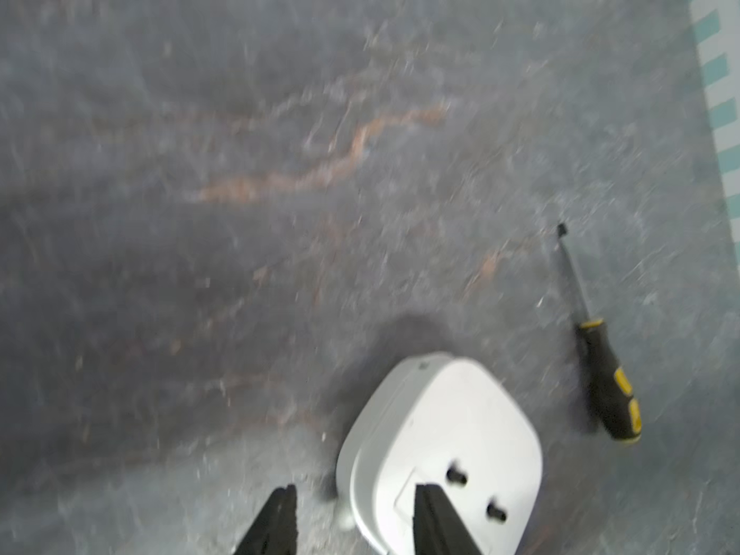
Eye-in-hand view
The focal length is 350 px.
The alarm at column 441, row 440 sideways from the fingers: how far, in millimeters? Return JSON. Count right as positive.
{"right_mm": 42}
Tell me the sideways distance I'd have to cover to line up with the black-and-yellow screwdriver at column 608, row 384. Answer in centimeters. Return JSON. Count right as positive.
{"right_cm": 19}
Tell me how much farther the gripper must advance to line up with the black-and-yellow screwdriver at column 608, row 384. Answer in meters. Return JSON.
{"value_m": 0.14}
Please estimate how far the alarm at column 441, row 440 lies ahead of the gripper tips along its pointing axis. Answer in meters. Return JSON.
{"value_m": 0.06}
